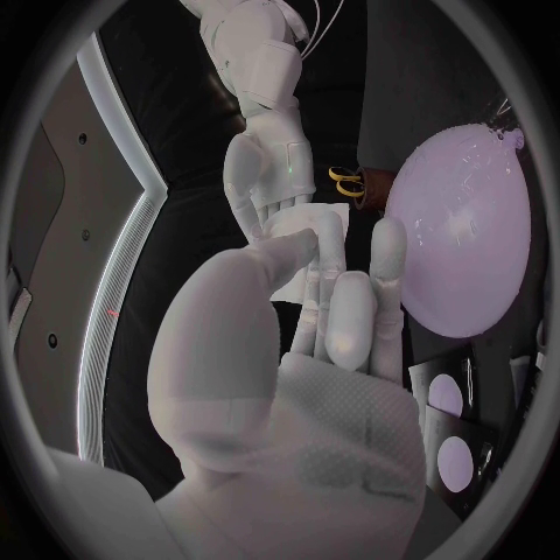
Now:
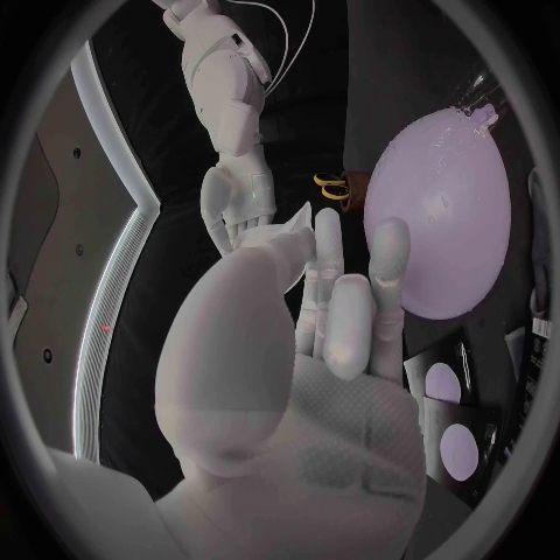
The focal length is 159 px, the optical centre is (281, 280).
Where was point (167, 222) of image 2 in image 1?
[174, 207]
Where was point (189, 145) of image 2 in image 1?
[198, 129]
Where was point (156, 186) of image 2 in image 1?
[164, 170]
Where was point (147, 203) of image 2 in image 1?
[154, 188]
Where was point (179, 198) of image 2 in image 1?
[187, 183]
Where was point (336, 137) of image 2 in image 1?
[350, 128]
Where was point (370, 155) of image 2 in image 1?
[386, 153]
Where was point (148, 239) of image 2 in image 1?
[155, 224]
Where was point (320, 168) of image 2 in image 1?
[332, 159]
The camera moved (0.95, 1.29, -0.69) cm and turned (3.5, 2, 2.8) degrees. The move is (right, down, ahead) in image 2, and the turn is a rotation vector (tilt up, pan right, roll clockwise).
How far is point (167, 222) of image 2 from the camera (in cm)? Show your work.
In image 1: (174, 207)
Lens distortion: too large to triangulate
Estimated depth ≈ 119.4 cm
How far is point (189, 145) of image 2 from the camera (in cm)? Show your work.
In image 1: (198, 129)
Lens distortion: too large to triangulate
Estimated depth ≈ 93.5 cm
